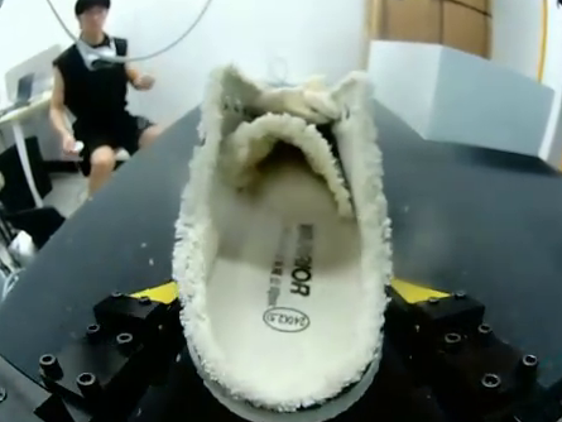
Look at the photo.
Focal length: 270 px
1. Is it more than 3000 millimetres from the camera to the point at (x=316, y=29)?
no
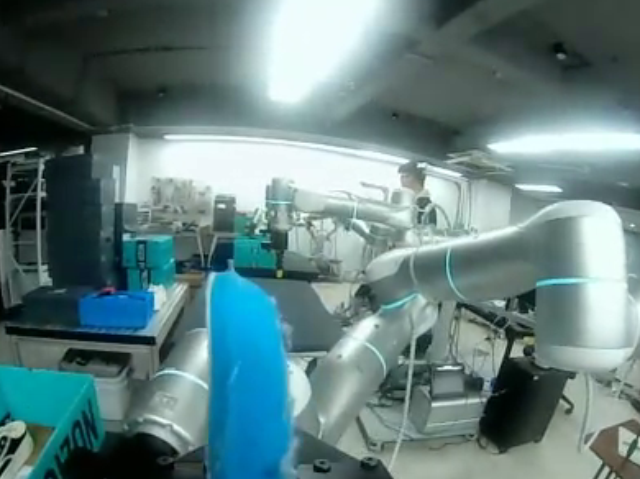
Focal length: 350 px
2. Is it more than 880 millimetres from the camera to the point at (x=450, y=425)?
yes
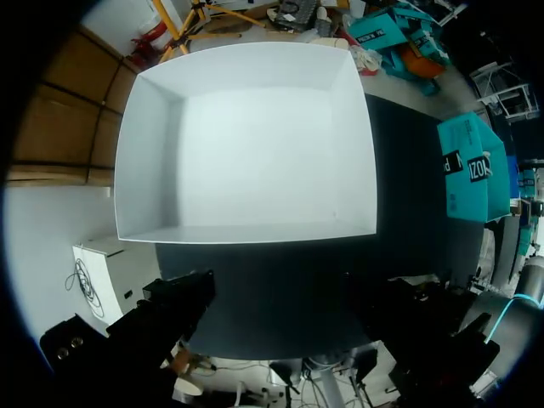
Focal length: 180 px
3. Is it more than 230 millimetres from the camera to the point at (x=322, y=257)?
yes
